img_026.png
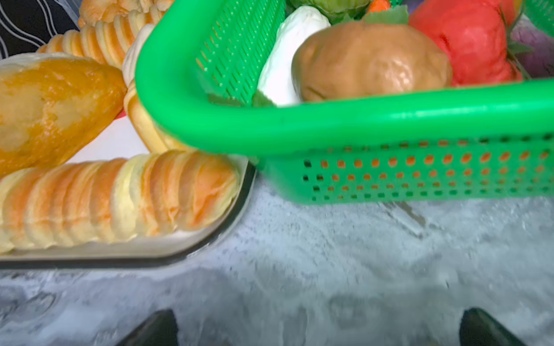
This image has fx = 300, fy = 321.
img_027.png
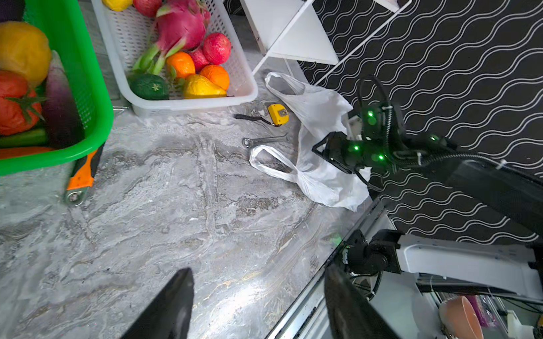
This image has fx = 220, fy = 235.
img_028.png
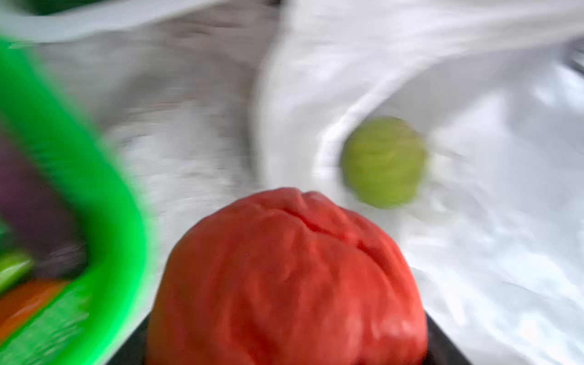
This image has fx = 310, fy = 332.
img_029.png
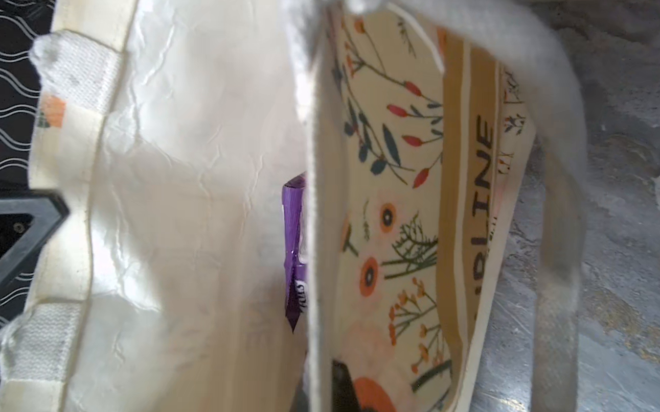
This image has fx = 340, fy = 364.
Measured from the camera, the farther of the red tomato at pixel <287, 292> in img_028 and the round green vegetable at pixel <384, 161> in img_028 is the round green vegetable.
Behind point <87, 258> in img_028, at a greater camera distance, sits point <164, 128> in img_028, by seven centimetres.
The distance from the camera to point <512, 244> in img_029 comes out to thirty-two centimetres.
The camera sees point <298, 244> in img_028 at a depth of seven centimetres.
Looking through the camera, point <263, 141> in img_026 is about nine centimetres away.
